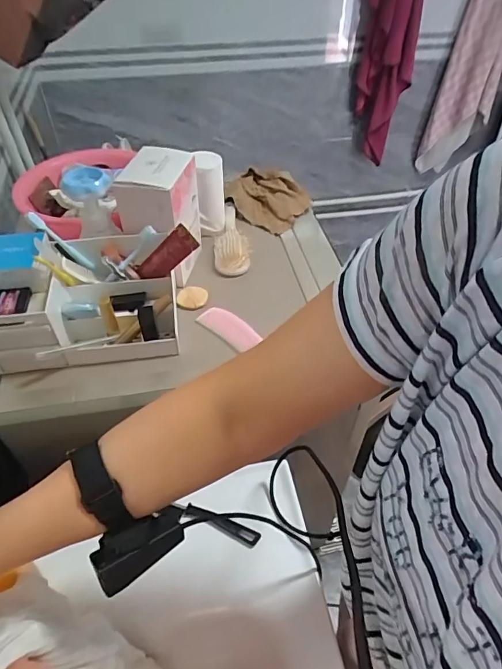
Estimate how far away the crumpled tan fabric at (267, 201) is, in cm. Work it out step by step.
Edge pixels: (240, 175), (291, 228)
Physical size across the line of sight ≈ 15.1 cm
Size in pixels = √((291 − 240)² + (228 − 175)²) = 74 px
Focal length ≈ 440 px
Distance = focal length × physical size / size in pixels = 440 × 15.1 / 74 = 89.8 cm
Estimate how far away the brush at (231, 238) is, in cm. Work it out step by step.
Edge pixels: (232, 202), (231, 277)
Physical size across the line of sight ≈ 14.0 cm
Size in pixels = √((232 − 231)² + (277 − 202)²) = 75 px
Distance = focal length × physical size / size in pixels = 440 × 14.0 / 75 = 82.1 cm
